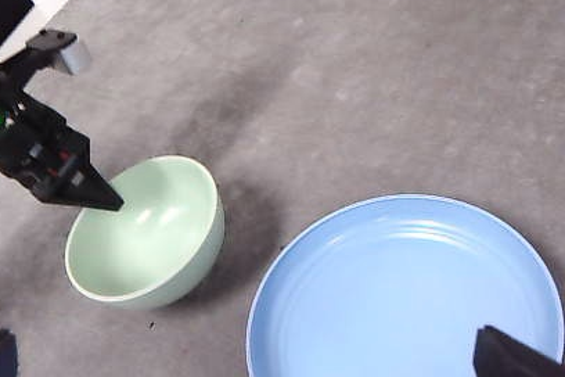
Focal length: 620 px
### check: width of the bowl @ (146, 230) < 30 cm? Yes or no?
Yes.

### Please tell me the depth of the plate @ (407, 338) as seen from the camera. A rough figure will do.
Roughly 41 cm.

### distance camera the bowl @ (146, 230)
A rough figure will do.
Roughly 53 cm.

